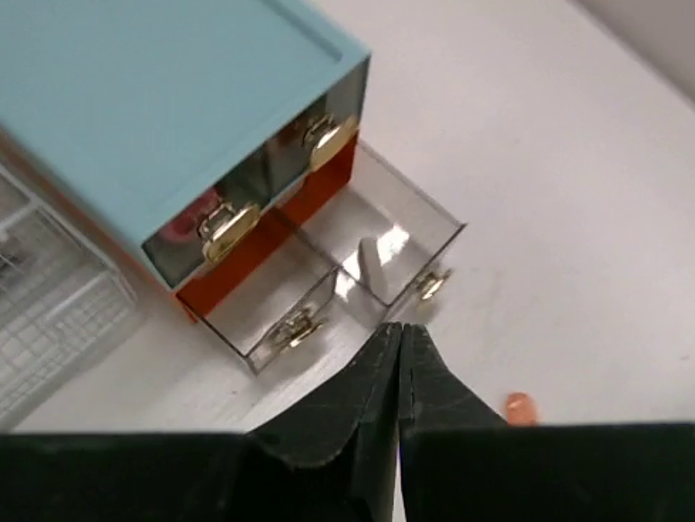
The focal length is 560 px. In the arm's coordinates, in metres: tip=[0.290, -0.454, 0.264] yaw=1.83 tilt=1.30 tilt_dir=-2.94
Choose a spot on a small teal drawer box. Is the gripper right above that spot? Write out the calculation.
Small teal drawer box: at (131, 53)
Spot straight below the gripper: (343, 441)
Error right in the picture ~ -0.128 m
Error up in the picture ~ 0.175 m
Picture right, in the arm's axes = (cos(yaw), sin(yaw)) = (cos(1.83), sin(1.83)) = (-0.256, 0.967)
Picture up, in the arm's axes = (-sin(yaw), cos(yaw)) = (-0.967, -0.256)
Move = error right * picture right + error up * picture up = -0.128 * (-0.256, 0.967) + 0.175 * (-0.967, -0.256) = (-0.136, -0.169) m
New position = tip + move = (0.290, -0.454) + (-0.136, -0.169) = (0.154, -0.623) m
Distance to move = sqrt((-0.136)**2 + (-0.169)**2) = 0.217 m
Lined up (within 0.02 m)? 0.217 >= 0.02, so no
